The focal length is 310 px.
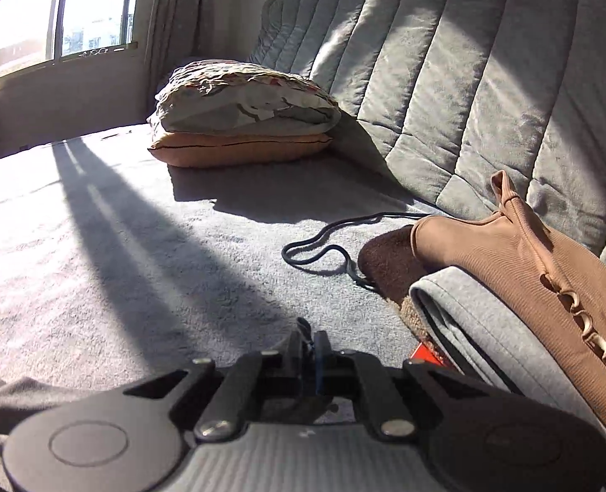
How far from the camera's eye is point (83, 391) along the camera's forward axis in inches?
7.39

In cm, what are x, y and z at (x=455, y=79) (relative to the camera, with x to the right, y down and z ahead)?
(26.6, -29.9, 44.4)

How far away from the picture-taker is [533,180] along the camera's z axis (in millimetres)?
343

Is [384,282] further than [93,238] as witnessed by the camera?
No

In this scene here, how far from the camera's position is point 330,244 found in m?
0.41

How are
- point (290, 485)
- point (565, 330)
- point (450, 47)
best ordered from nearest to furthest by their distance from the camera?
point (290, 485)
point (565, 330)
point (450, 47)

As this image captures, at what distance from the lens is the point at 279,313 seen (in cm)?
29.3

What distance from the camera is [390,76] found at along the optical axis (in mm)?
575

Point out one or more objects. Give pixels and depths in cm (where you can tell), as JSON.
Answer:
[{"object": "black cord", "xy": [323, 250]}, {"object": "padded grey headboard", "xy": [455, 74], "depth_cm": 44.4}, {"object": "light grey garment", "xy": [475, 324], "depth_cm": 17.8}]

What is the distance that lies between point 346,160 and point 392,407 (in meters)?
0.69

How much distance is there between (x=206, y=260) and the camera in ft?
1.17

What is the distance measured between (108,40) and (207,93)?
2.20 meters

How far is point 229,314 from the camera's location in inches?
11.28

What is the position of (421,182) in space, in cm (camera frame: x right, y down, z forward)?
(20.8, -11.4, 51.5)

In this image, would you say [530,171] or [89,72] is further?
[89,72]

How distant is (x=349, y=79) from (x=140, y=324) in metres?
0.70

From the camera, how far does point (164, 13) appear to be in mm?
1593

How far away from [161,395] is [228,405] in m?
0.02
